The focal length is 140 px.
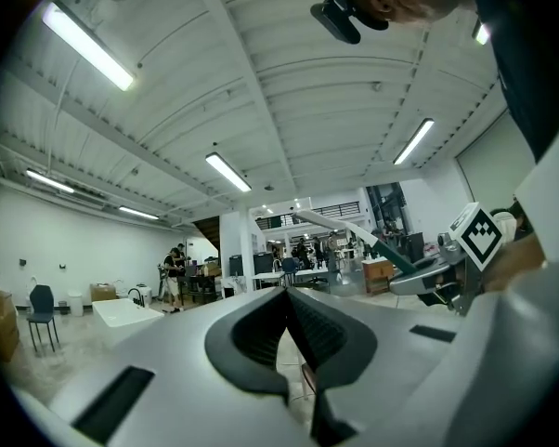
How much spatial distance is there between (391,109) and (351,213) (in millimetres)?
4519

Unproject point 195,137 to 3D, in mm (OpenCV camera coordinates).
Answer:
(-1209, -1224, 1652)

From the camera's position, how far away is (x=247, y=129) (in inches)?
67.66

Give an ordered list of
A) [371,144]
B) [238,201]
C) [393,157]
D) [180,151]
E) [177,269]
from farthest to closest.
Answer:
[238,201] > [177,269] > [393,157] > [371,144] > [180,151]

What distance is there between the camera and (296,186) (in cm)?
365.9

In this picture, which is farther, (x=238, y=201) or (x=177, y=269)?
(x=238, y=201)

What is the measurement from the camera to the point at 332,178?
3437mm

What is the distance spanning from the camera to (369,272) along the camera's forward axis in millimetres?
2727

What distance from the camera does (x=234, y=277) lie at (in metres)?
3.316

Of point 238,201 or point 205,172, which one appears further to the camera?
point 238,201

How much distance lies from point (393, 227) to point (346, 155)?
130.57 inches

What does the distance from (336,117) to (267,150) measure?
1186 millimetres

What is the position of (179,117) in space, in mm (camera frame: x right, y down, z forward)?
(-1251, -1300, 1280)

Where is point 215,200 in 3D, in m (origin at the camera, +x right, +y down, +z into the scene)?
(-1.614, -0.583, 3.383)

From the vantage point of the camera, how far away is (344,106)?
1.405 meters

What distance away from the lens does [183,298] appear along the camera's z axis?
3.997 m

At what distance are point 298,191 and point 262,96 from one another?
2728mm

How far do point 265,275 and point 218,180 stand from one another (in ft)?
8.184

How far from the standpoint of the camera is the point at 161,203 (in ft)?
11.008

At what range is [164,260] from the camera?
2.883 m

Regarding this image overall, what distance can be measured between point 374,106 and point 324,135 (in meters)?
0.863

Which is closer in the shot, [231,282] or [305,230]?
[231,282]

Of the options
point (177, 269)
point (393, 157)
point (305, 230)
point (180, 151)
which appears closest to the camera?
point (180, 151)
